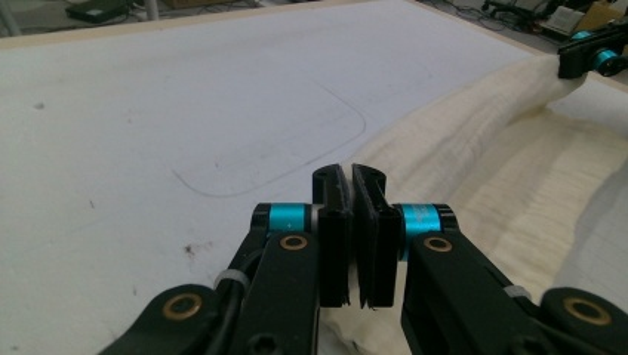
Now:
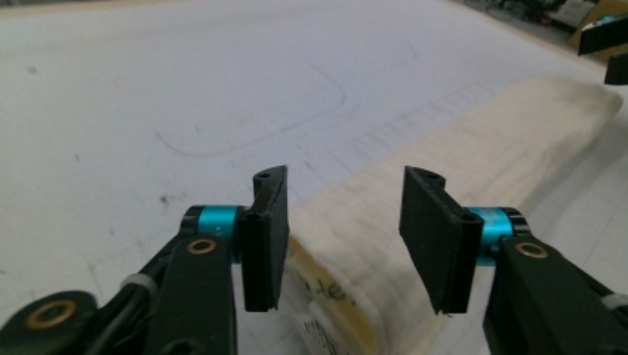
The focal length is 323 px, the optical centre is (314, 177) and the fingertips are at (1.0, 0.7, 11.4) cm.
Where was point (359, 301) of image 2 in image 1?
out of view
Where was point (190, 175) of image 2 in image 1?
[214, 219]
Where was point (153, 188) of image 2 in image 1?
[176, 237]
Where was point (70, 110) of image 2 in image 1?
[81, 149]
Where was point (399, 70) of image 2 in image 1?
[414, 90]
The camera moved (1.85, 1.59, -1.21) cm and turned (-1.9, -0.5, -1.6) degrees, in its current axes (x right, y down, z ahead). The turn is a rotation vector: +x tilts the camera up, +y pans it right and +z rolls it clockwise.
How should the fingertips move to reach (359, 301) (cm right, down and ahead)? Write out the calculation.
Match in image 1: out of view, so can't triangulate
Depth by eye ~ 10.7 cm
Right of the camera = (x - centre x) * depth / focal length = (359 - 314) * 10.7 / 323 = 1.5 cm
Down from the camera = (y - centre y) * depth / focal length = (301 - 177) * 10.7 / 323 = 4.1 cm
From the fingertips = (right, down, depth) - fingertips = (1.5, 4.1, 10.7) - (1.0, 0.7, 11.4) = (0.5, 3.4, -0.7) cm
Between the fingers? no
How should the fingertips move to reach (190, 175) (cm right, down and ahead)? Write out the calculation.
Match in image 1: (214, 219)
Lens distortion: small
Corrected for the turn = (214, 219) rotated by (1.9, 0.5, 1.6) degrees = (216, 205)
Disparity in y = 205 - 175 = 30 px
Pixels from centre = 205 - 177 = 28 px
Depth = (focal length * move down - pixels from centre * move ahead) / disparity = (323 * 1.59 - 28 * (-1.21)) / 30 = (513.57 - (-33.88)) / 30 = 547.45 / 30 = 18.2 cm
Right of the camera = (x - centre x) * depth / focal length = (190 - 314) * 18.2 / 323 = -7.0 cm
Down from the camera = (y - centre y) * depth / focal length = (175 - 177) * 18.2 / 323 = -0.1 cm
From the fingertips = (right, down, depth) - fingertips = (-7.0, -0.1, 18.2) - (1.0, 0.7, 11.4) = (-8.0, -0.8, 6.8) cm
Between the fingers? no
